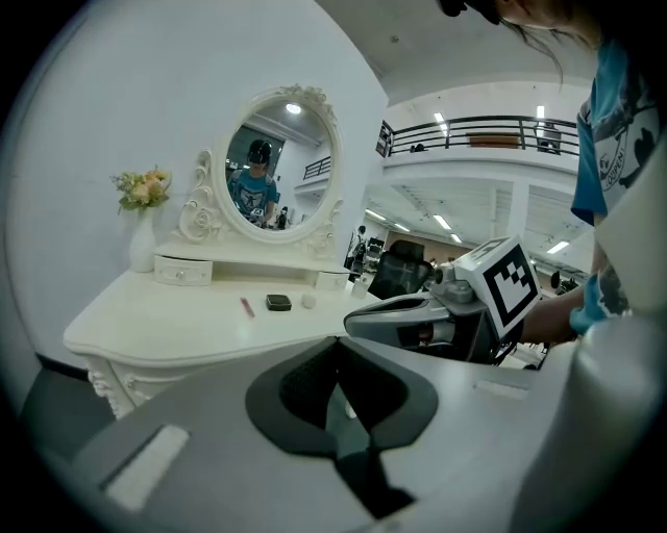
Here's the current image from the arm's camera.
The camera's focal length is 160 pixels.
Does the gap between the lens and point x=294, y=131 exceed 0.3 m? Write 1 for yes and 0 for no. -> 1
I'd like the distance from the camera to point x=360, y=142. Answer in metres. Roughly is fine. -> 0.71 m
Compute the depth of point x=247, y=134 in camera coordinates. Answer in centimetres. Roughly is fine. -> 44 cm
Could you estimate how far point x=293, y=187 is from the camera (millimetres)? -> 633 mm
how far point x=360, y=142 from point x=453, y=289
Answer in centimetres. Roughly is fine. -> 88 cm
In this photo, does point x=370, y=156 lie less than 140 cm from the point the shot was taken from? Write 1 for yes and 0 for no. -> 1
